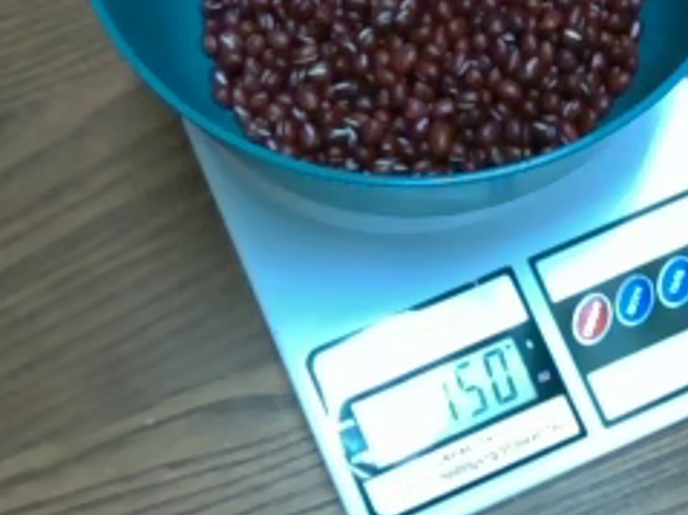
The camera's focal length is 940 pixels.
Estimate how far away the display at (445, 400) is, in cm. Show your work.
Actual span ≈ 5.2 cm
Opposite edges: (363, 436), (524, 367)
Apparent span = √((524 - 363)² + (436 - 367)²) = 175 px
Depth = focal length · actual span / apparent span = 940 · 5.2 / 175 = 27.9 cm
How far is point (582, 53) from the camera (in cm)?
26.4
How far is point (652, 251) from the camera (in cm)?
28.5
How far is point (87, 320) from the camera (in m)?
0.30
